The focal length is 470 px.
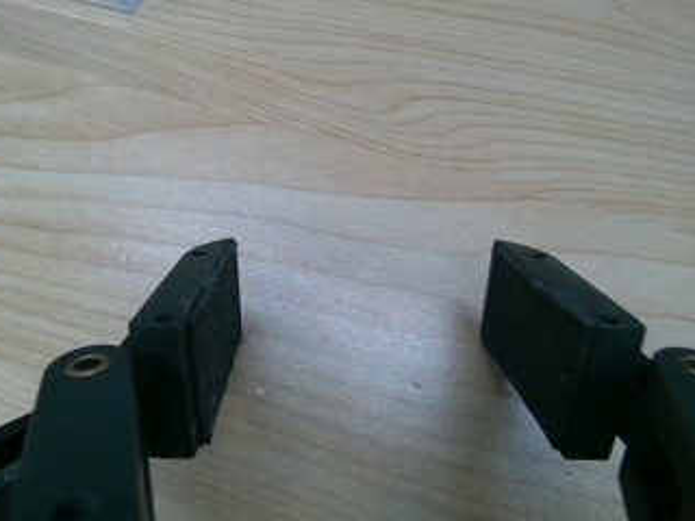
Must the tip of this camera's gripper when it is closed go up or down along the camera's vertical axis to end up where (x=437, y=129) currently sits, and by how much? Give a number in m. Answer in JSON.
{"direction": "up", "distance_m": 0.046}

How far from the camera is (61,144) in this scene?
0.133 m

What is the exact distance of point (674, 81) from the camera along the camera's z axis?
0.159 m

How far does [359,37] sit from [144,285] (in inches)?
4.27

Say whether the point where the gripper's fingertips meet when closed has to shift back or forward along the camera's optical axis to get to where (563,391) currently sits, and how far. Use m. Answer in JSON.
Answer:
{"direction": "back", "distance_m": 0.037}

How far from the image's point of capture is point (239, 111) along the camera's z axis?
14.3 centimetres

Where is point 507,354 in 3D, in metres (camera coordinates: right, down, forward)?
(0.030, 0.018, 0.091)

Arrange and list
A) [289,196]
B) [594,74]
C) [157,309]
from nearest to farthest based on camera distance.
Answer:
[157,309]
[289,196]
[594,74]

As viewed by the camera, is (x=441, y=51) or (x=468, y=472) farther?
(x=441, y=51)

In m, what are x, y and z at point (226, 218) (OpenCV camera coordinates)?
(-0.033, -0.011, 0.126)

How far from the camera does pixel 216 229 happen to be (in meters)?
0.124

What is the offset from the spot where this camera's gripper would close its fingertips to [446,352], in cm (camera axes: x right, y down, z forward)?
(2.0, 1.6, 0.2)

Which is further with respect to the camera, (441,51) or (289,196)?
(441,51)

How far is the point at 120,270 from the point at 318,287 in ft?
0.165

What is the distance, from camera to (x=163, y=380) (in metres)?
0.068

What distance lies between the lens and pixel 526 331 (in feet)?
0.277

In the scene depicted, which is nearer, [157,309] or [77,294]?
[157,309]

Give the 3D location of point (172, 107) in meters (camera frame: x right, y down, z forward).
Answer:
(-0.054, -0.047, 0.142)

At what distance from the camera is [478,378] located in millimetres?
113

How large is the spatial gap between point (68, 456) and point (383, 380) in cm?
7.3

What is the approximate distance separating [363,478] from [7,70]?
0.162 m

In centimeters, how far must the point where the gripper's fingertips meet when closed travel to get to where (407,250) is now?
2.0

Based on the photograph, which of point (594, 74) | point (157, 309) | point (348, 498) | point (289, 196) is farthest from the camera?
point (594, 74)

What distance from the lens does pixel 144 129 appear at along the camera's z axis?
0.138m

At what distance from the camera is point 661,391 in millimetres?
64

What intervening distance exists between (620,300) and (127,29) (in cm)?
17.4
